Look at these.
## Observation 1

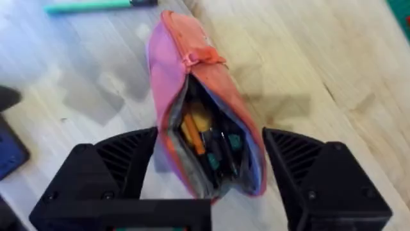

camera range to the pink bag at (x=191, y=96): 273 mm
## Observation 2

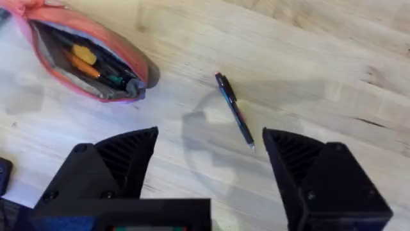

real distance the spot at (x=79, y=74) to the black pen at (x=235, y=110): 240 mm
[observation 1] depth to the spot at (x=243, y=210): 319 mm
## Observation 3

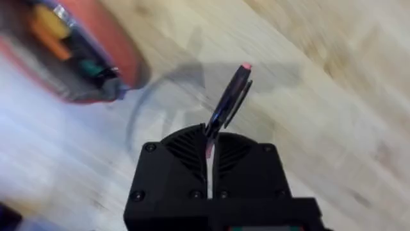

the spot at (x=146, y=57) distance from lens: 296 mm
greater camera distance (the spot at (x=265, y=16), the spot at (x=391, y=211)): the spot at (x=391, y=211)
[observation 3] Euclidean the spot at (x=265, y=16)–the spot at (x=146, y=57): 158 mm
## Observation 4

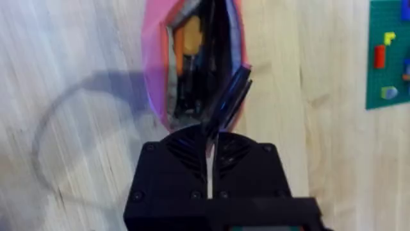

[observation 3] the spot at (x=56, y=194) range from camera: 322 mm
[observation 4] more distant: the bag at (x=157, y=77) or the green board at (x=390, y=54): the green board
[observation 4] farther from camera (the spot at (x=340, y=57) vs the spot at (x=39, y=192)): the spot at (x=340, y=57)
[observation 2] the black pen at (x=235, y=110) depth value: 386 mm
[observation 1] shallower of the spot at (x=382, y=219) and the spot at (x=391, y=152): the spot at (x=382, y=219)
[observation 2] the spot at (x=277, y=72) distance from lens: 382 mm
